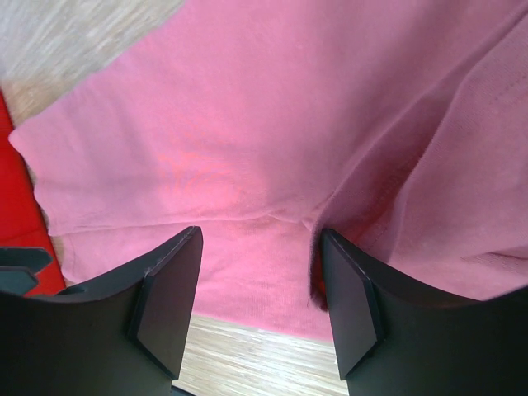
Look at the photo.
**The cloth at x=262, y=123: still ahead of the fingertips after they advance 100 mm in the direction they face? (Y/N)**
N

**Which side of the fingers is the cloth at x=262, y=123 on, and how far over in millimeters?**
right 1

